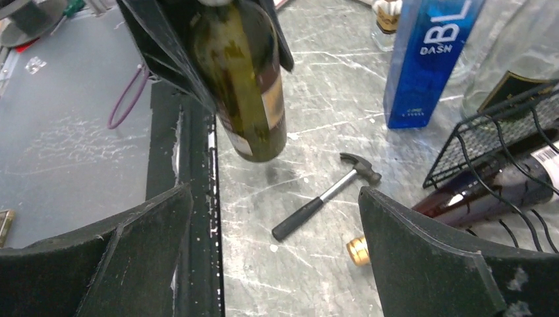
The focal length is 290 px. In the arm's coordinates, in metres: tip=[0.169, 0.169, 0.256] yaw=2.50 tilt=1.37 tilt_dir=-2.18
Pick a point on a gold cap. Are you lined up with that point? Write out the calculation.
Gold cap: at (358, 250)
Where the gripper would land if it went straight down: (313, 264)
Error right in the picture: about 0.053 m
Error up in the picture: about 0.006 m
Picture right, in the arm's axes = (cos(yaw), sin(yaw)) = (cos(2.50), sin(2.50)) = (-0.801, 0.598)
Picture up, in the arm's axes = (-sin(yaw), cos(yaw)) = (-0.598, -0.801)
Move = error right * picture right + error up * picture up = 0.053 * (-0.801, 0.598) + 0.006 * (-0.598, -0.801) = (-0.046, 0.027) m
Target = tip + move = (0.169, 0.169) + (-0.046, 0.027) = (0.123, 0.196) m
Length of the move = sqrt((-0.046)^2 + 0.027^2) = 0.053 m
Lined up (within 0.02 m)? 0.053 >= 0.02, so no
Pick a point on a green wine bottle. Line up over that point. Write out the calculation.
Green wine bottle: at (233, 44)
Where the gripper would land if it went straight down: (313, 264)
Error right in the picture: about -0.032 m
Error up in the picture: about 0.117 m
Picture right, in the arm's axes = (cos(yaw), sin(yaw)) = (cos(2.50), sin(2.50)) = (-0.801, 0.598)
Picture up, in the arm's axes = (-sin(yaw), cos(yaw)) = (-0.598, -0.801)
Move = error right * picture right + error up * picture up = -0.032 * (-0.801, 0.598) + 0.117 * (-0.598, -0.801) = (-0.044, -0.113) m
Target = tip + move = (0.169, 0.169) + (-0.044, -0.113) = (0.125, 0.056) m
Length of the move = sqrt((-0.044)^2 + (-0.113)^2) = 0.121 m
Already lined up (within 0.02 m)? 0.121 >= 0.02, so no
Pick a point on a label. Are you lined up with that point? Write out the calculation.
Label: at (546, 155)
Where the gripper would land if it went straight down: (313, 264)
Error right in the picture: about 0.257 m
Error up in the picture: about 0.090 m
Picture right, in the arm's axes = (cos(yaw), sin(yaw)) = (cos(2.50), sin(2.50)) = (-0.801, 0.598)
Picture up, in the arm's axes = (-sin(yaw), cos(yaw)) = (-0.598, -0.801)
Move = error right * picture right + error up * picture up = 0.257 * (-0.801, 0.598) + 0.090 * (-0.598, -0.801) = (-0.260, 0.082) m
Target = tip + move = (0.169, 0.169) + (-0.260, 0.082) = (-0.091, 0.251) m
Length of the move = sqrt((-0.260)^2 + 0.082^2) = 0.273 m
Lined up (within 0.02 m)? 0.273 >= 0.02, so no
